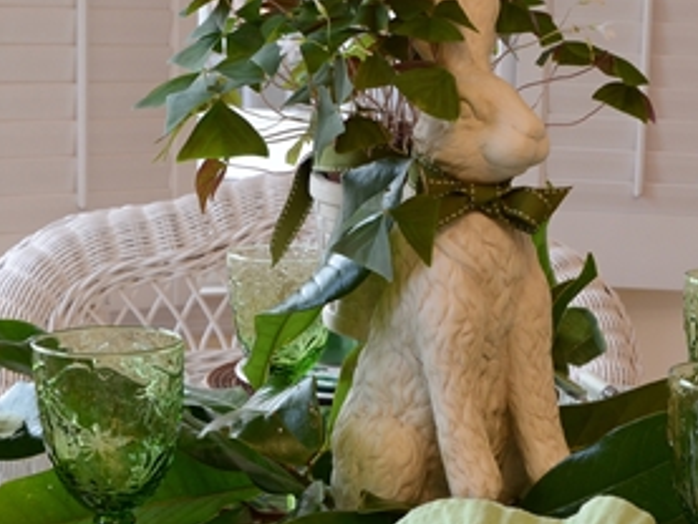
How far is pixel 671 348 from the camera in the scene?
3462 millimetres

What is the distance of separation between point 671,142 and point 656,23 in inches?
8.5

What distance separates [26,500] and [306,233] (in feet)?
2.08

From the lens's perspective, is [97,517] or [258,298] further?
[258,298]

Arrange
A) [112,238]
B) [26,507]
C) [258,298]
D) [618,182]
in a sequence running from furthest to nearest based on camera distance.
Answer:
[618,182], [112,238], [258,298], [26,507]

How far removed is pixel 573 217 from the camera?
3.33 meters

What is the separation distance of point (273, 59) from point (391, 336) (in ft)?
0.66

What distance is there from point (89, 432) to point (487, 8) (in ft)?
1.27

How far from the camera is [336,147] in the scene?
1224mm

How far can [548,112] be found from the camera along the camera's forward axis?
3250 mm

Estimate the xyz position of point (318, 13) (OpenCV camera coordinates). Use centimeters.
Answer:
(-2, -16, 119)

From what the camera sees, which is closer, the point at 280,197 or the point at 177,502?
the point at 177,502

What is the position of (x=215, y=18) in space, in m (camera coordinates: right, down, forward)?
(-0.09, -0.16, 1.22)

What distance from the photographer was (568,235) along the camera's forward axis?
3.33 m

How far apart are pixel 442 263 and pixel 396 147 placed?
11cm

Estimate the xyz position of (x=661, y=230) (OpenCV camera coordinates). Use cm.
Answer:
(58, -6, 330)

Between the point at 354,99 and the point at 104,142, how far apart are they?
1.76 metres

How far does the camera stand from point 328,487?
4.13ft

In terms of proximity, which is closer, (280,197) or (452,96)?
(452,96)

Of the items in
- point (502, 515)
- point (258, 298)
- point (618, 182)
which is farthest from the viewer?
point (618, 182)

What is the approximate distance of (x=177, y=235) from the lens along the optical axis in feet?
7.34

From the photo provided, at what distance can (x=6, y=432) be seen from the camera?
1473 millimetres

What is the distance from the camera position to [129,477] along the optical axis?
3.67 feet
